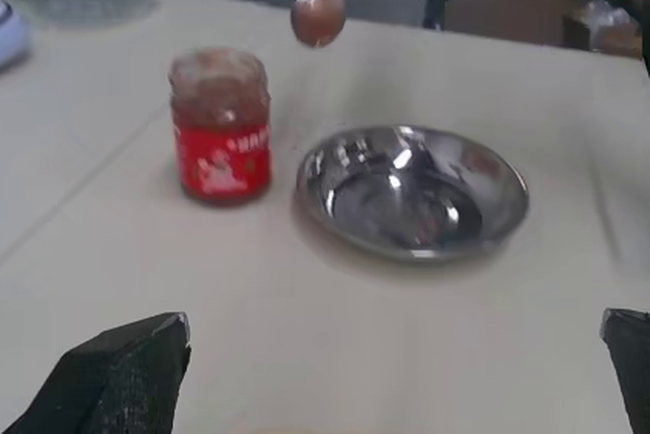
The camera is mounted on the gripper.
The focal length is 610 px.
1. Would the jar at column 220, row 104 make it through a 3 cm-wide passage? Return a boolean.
False
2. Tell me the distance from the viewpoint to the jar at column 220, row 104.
Roughly 0.331 m
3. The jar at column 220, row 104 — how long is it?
Roughly 0.088 m
